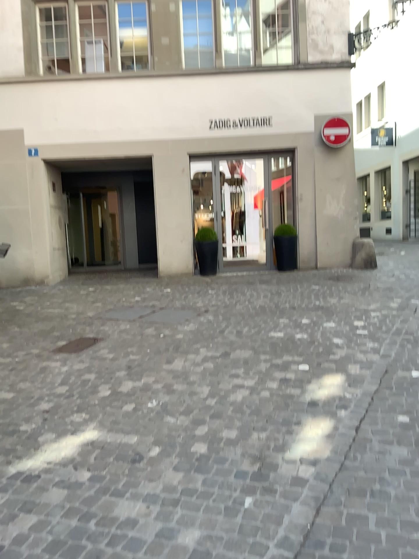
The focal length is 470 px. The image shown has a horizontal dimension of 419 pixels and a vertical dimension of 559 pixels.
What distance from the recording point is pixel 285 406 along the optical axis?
313cm

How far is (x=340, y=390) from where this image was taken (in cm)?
332

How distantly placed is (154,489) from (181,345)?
2337 mm

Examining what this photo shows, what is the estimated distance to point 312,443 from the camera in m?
2.64

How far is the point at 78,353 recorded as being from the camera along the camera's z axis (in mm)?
4508

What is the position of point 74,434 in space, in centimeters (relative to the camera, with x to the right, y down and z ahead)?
(-85, 98, 292)

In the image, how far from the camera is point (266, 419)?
9.72 ft

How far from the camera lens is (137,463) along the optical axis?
2.55m

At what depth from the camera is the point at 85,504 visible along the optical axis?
7.29 feet

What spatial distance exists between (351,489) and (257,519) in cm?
49

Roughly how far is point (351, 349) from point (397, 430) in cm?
149

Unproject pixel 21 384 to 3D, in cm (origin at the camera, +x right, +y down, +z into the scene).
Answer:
(-154, 87, 382)

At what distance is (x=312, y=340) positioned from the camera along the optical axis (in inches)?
177

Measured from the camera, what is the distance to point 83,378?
3871 millimetres

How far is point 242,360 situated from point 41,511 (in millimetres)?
2197

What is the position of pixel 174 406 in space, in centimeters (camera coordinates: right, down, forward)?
(-25, 89, 323)

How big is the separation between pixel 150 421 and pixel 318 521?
1.34 meters
